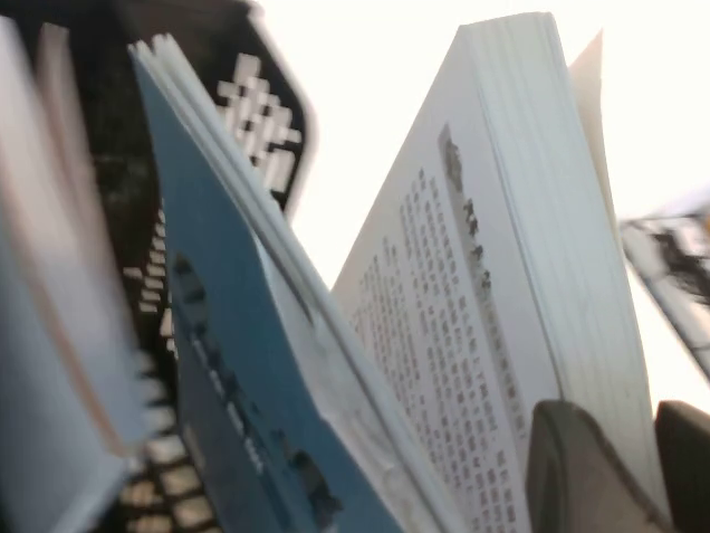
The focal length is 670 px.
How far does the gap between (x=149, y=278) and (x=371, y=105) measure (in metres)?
0.232

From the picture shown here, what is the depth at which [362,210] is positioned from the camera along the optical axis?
71.0 cm

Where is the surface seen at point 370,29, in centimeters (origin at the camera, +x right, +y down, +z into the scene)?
(1.1, -17.1, 49.2)

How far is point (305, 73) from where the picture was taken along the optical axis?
503mm

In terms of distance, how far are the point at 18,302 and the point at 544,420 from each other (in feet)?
0.740

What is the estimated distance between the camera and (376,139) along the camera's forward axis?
0.612m

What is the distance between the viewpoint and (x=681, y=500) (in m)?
0.101

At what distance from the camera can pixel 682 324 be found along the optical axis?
1136 millimetres

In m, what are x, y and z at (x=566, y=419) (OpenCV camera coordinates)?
(0.031, 0.023, 0.101)

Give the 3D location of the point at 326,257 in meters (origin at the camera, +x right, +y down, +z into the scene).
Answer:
(-0.032, -0.010, 0.761)

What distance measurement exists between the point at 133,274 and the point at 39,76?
0.533 ft

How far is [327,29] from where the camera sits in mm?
474

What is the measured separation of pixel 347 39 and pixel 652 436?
431 mm

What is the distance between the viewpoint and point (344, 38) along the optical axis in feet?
1.603

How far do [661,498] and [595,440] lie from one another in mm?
21

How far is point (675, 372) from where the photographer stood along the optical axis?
104.1 cm

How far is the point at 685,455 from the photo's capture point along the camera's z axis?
100 millimetres

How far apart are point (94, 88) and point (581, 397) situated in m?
0.341
